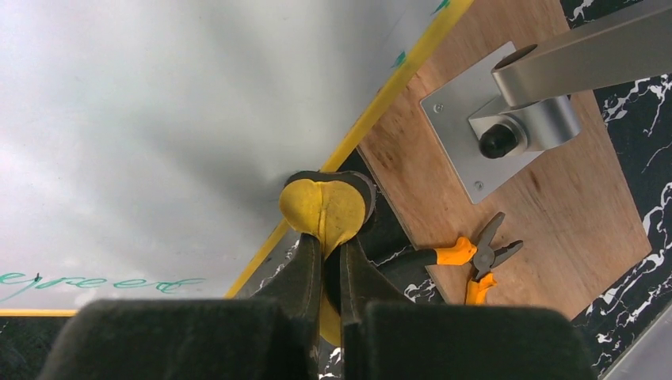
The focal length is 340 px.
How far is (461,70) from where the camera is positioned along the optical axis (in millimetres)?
276

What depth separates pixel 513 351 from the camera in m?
0.031

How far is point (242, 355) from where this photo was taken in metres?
0.031

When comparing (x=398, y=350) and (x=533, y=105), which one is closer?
(x=398, y=350)

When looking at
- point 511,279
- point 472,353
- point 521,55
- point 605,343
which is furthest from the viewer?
point 605,343

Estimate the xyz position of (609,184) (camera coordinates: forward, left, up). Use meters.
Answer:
(0.333, -0.268, 0.009)

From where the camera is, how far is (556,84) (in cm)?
19.8

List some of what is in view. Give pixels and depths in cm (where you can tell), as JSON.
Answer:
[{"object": "brown wooden board", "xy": [539, 214], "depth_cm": 31.4}, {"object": "metal bracket", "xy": [508, 119], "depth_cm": 23.7}, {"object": "writing", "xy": [95, 282]}]

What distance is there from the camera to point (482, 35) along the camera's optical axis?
0.910 feet

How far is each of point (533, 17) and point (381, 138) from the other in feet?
0.570

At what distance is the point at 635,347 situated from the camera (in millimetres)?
392

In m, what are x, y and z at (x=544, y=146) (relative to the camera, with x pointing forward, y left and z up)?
(0.232, -0.141, 0.032)

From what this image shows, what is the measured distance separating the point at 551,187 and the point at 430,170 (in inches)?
5.01

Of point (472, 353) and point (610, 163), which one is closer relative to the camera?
point (472, 353)

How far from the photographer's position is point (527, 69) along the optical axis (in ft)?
0.682

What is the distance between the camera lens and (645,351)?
1.316 ft

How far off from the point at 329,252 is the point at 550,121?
18.7 cm

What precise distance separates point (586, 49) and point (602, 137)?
19.9 cm
